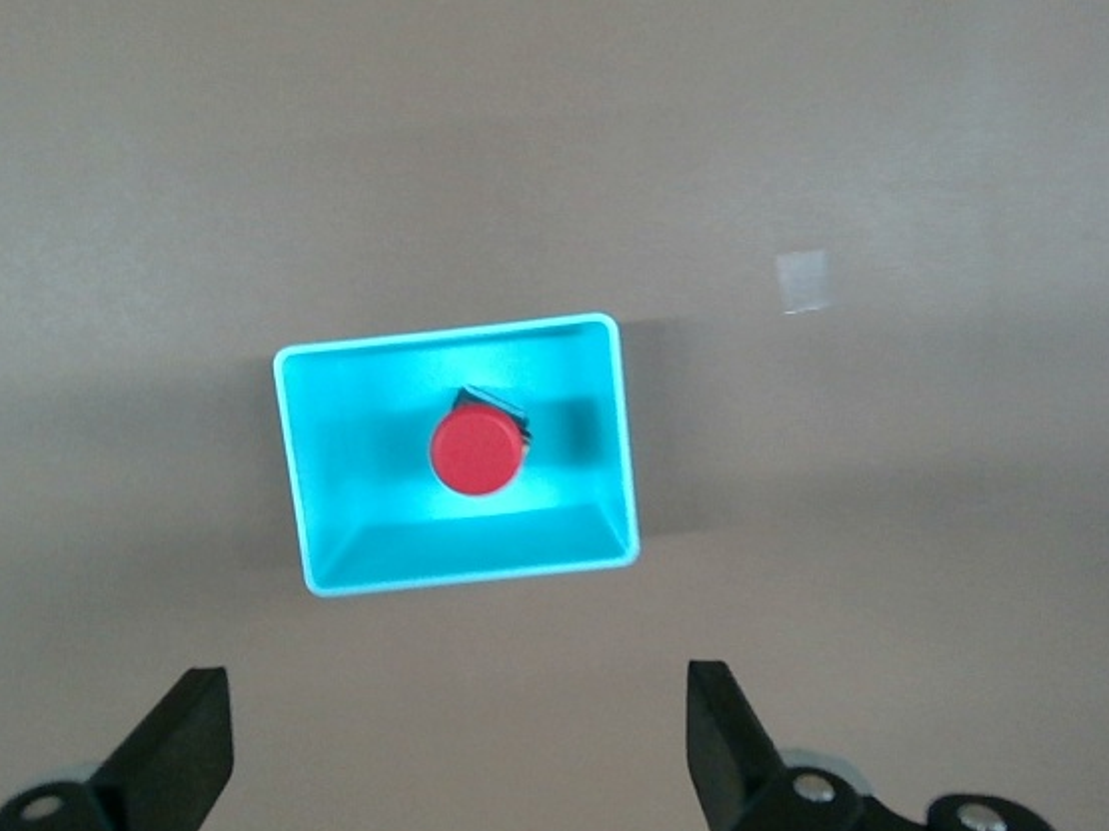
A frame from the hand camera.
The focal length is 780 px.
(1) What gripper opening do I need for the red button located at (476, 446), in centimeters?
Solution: About 4.0 cm.
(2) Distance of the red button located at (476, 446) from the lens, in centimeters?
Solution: About 32.8 cm.
